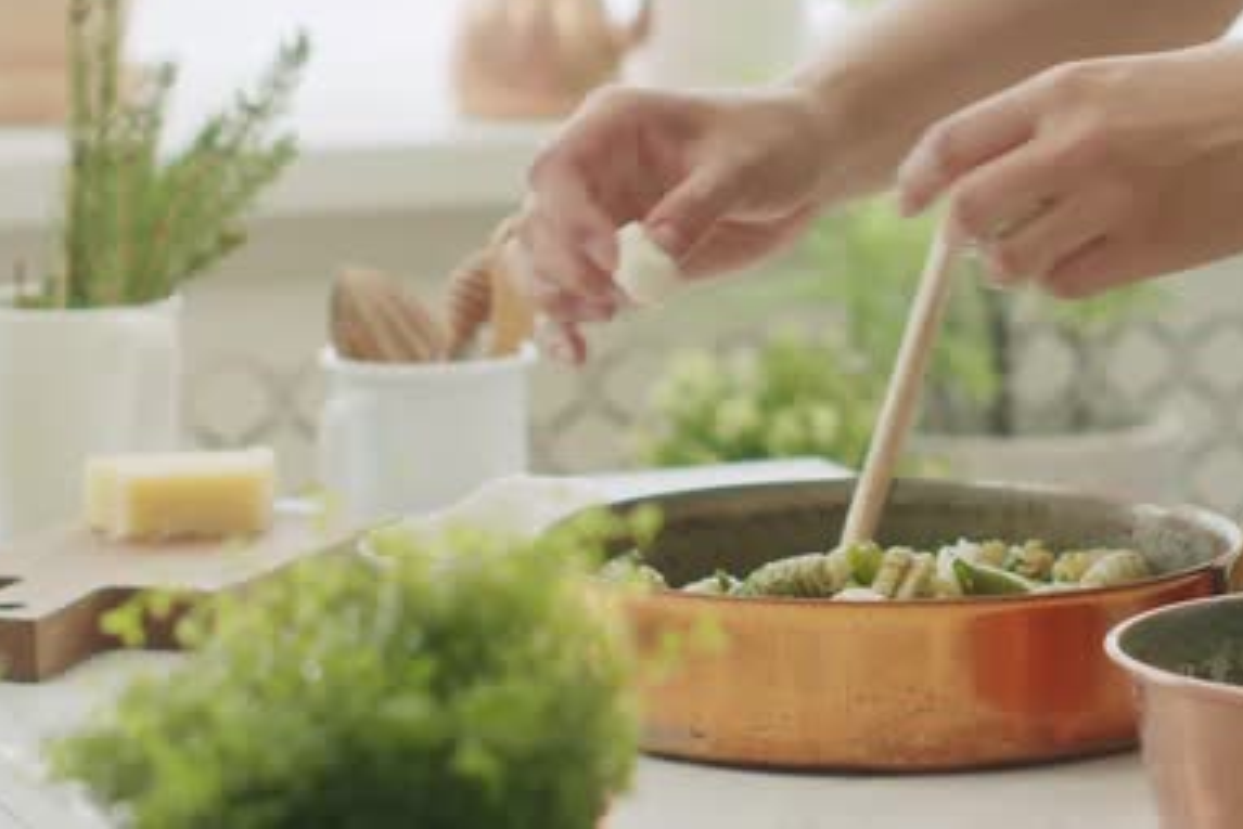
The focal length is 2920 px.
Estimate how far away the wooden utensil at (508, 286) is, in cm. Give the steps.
Edge pixels: (514, 216), (506, 355)
True size: about 8.7 cm
Size in the image = sqrt((514 - 506)^2 + (355 - 216)^2) = 139 px
Distance from the camera = focal length * true size / size in the image = 2920 * 8.7 / 139 = 182.8 cm
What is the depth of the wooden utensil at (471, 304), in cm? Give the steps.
Edge pixels: (467, 259), (467, 356)
True size: about 6.0 cm
Size in the image = 356 - 259 = 97 px
Distance from the camera = focal length * true size / size in the image = 2920 * 6.0 / 97 = 180.6 cm
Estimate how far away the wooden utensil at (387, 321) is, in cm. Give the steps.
Edge pixels: (327, 326), (445, 327)
True size: about 7.3 cm
Size in the image = sqrt((445 - 327)^2 + (327 - 326)^2) = 118 px
Distance from the camera = focal length * true size / size in the image = 2920 * 7.3 / 118 = 180.6 cm
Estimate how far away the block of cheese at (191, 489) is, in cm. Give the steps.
Edge pixels: (83, 501), (274, 492)
True size: about 10.5 cm
Size in the image = sqrt((274 - 83)^2 + (501 - 492)^2) = 191 px
Distance from the camera = focal length * true size / size in the image = 2920 * 10.5 / 191 = 160.5 cm
